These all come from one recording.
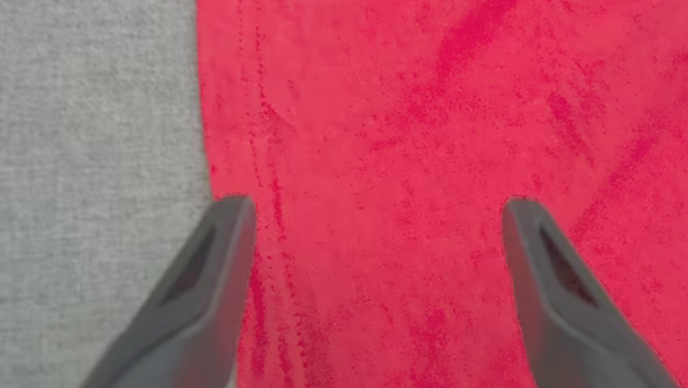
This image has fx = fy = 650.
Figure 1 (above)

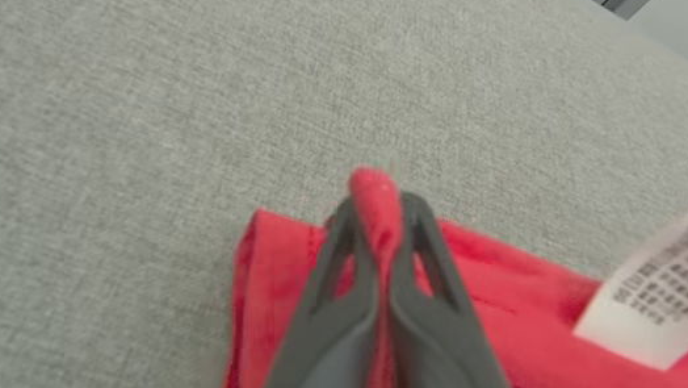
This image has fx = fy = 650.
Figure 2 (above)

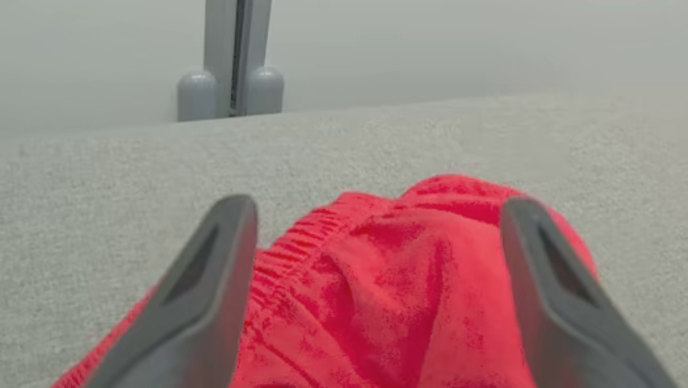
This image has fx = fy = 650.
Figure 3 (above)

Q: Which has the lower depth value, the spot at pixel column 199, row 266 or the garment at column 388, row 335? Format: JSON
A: {"answer": "spot at pixel column 199, row 266"}
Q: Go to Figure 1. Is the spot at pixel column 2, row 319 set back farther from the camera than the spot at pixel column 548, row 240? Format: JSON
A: {"answer": true}
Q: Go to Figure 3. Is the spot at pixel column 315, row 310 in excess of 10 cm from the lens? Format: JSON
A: {"answer": true}
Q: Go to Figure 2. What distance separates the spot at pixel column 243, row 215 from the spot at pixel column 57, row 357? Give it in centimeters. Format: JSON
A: {"answer_cm": 5.0}
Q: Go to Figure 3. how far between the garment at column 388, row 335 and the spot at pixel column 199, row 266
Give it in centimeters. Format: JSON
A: {"answer_cm": 6.4}
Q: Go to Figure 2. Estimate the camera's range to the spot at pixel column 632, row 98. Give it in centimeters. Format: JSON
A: {"answer_cm": 27.6}
